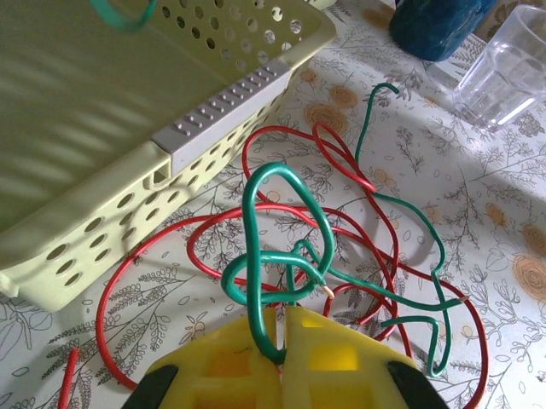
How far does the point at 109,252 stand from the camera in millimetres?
150

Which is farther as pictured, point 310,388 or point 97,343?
point 97,343

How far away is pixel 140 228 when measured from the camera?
0.162m

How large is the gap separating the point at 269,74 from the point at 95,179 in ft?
0.291

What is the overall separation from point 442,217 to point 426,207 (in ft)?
0.048

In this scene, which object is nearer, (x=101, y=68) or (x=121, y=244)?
(x=121, y=244)

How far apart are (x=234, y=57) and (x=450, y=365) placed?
248 millimetres

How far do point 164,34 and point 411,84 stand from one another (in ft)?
0.804

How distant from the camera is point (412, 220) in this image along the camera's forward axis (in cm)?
24.4

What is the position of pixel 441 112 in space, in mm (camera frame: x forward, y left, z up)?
(333, -167, 93)

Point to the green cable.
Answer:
[257,221]

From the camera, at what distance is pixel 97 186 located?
0.324ft

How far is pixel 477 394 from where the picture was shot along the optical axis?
0.170m

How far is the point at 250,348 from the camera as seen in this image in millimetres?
71

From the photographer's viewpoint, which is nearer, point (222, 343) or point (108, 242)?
point (222, 343)

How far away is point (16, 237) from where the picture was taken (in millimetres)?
85

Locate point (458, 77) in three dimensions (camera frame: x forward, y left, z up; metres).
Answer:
(0.385, -0.214, 0.150)

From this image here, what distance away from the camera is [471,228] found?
10.11 inches
